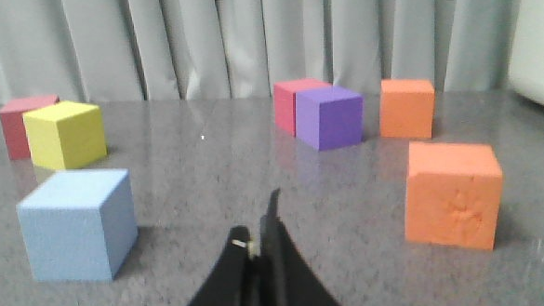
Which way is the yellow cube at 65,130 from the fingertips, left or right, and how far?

20.8 cm to the left

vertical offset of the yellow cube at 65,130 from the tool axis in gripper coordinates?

10.3 cm down

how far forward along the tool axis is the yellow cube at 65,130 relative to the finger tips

37.5 cm

